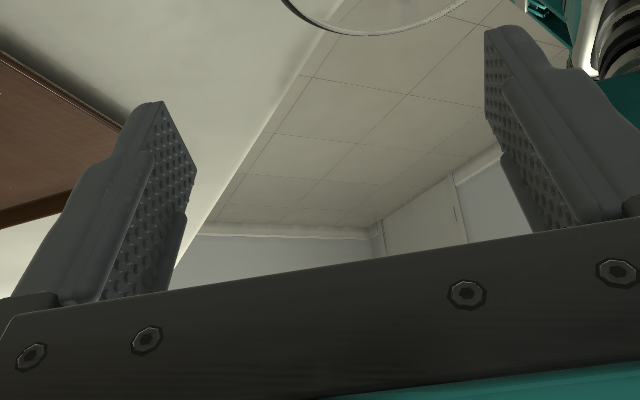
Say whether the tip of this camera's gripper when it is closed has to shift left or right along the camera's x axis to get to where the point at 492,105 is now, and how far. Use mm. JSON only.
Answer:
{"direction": "right", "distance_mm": 47}

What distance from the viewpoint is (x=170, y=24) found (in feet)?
1.139

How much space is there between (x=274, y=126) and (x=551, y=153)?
219.4 centimetres

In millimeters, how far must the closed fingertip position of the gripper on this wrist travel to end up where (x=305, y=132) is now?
2201

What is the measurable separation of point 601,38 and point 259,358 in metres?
0.596

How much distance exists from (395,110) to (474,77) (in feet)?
1.211

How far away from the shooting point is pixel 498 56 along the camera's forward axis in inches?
4.92

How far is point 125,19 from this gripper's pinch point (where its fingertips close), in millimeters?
251

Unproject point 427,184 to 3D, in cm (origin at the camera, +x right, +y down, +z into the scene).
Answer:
(68.9, -9.9, 313.0)

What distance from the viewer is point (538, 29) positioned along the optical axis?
5.939 ft

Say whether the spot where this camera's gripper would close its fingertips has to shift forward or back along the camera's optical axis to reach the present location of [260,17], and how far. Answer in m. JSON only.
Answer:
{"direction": "forward", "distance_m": 0.200}

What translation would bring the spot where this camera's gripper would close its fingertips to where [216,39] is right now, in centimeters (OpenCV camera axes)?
(-8.0, -9.2, 21.6)

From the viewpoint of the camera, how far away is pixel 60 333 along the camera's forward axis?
7.2cm

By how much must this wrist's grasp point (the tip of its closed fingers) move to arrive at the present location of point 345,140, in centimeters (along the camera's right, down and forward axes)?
(12.6, -27.0, 230.0)

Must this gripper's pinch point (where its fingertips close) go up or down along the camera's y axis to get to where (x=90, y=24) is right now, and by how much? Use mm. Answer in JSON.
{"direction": "up", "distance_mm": 93}

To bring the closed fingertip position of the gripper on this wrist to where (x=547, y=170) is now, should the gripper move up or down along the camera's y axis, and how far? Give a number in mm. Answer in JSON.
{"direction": "down", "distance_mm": 23}

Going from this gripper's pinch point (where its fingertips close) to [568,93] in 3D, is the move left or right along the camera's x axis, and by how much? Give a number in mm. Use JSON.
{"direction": "right", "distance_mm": 51}

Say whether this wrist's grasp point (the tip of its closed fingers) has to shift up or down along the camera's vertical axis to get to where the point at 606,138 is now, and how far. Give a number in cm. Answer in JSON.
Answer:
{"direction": "down", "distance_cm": 1.7}

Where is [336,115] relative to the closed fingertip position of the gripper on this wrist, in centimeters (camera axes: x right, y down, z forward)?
(7.3, -35.5, 206.7)

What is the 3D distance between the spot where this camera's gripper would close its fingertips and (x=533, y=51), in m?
0.060
